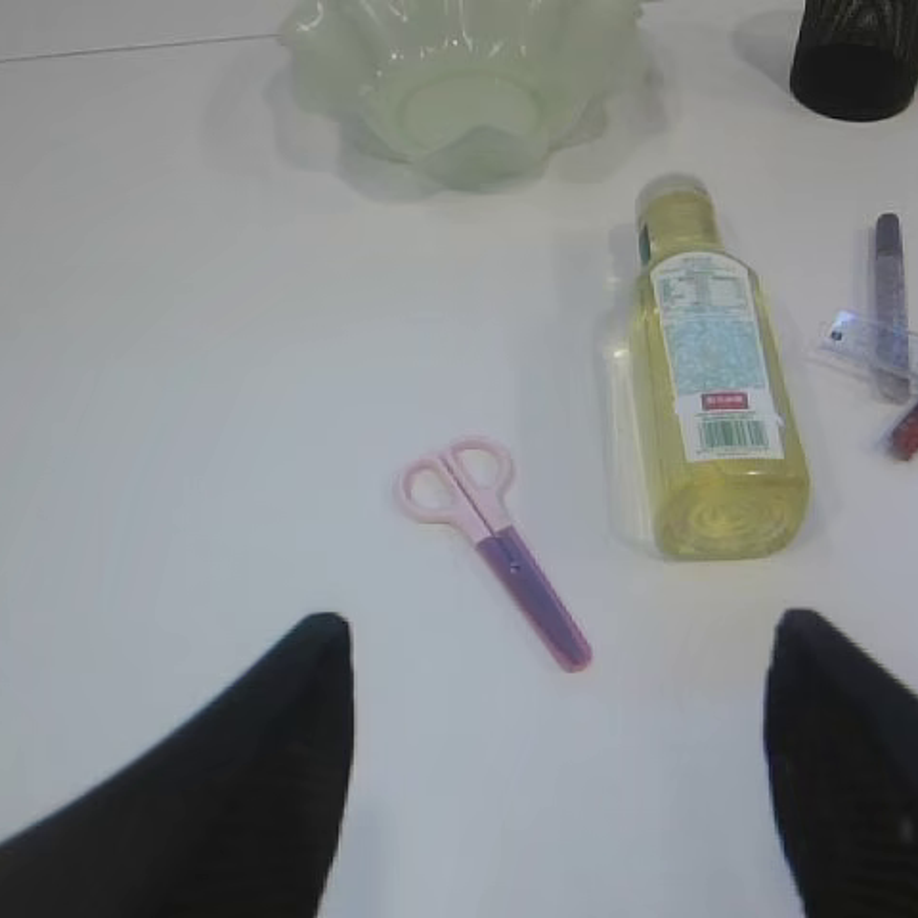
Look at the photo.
Determine the physical width of the yellow bottle. Measure in centimeters. Leave out the unit. Answer: 6.0
How far back from the lens is the green plate (centimeters)? Leave out the unit. Answer: 63.1
Estimate the distance from the camera to the yellow bottle. Measure in centimeters. Leave out the unit. Answer: 38.5
